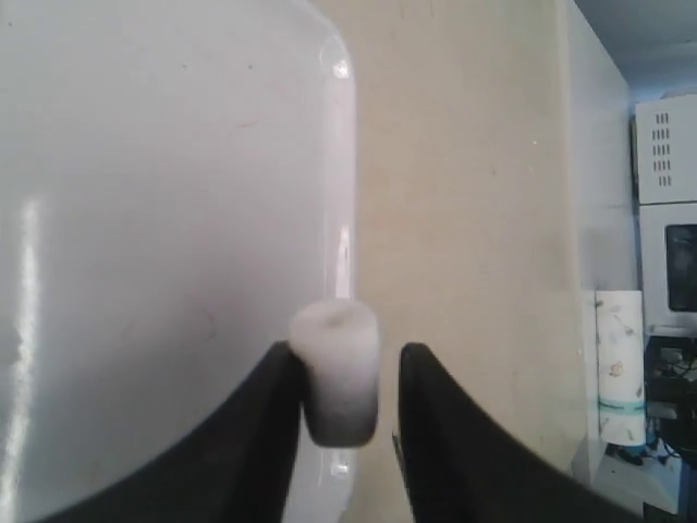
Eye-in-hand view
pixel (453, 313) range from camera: 42.0 centimeters
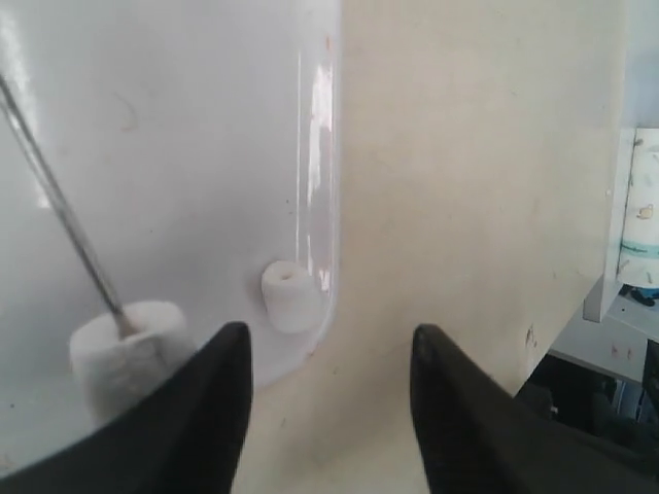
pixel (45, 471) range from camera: 6.1 centimeters
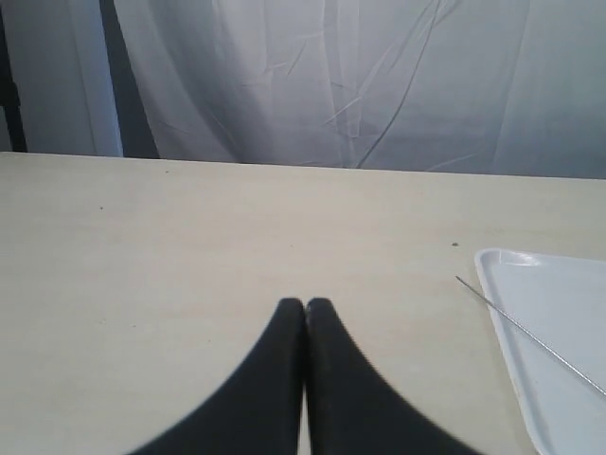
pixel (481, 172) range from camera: 85.9 centimeters
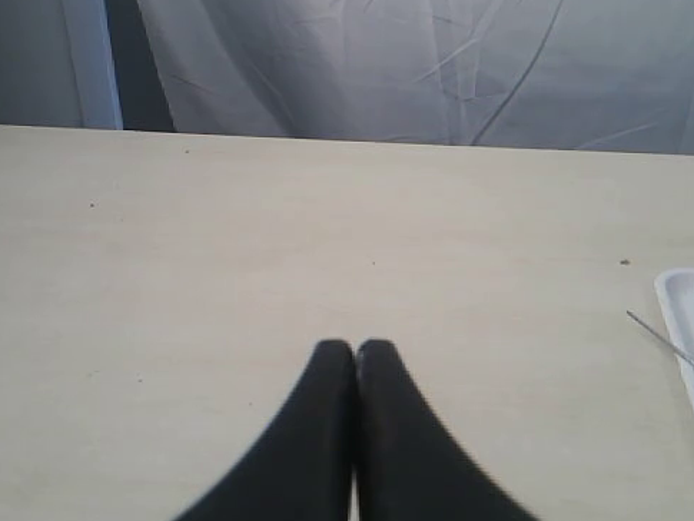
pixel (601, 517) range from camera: 33.7 centimeters
